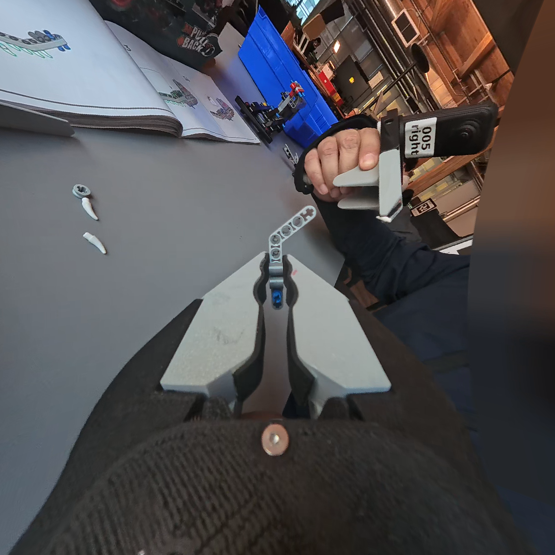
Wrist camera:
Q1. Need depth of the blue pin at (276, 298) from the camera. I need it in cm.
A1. Around 13.8 cm.

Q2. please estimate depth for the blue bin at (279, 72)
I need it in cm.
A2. It's 54.2 cm away.

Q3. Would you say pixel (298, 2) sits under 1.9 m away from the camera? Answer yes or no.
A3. No

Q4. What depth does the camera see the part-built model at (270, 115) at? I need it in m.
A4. Around 0.439 m.

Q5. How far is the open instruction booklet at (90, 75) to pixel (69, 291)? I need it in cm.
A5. About 16.6 cm apart.

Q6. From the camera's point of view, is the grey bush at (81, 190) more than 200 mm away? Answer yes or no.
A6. No

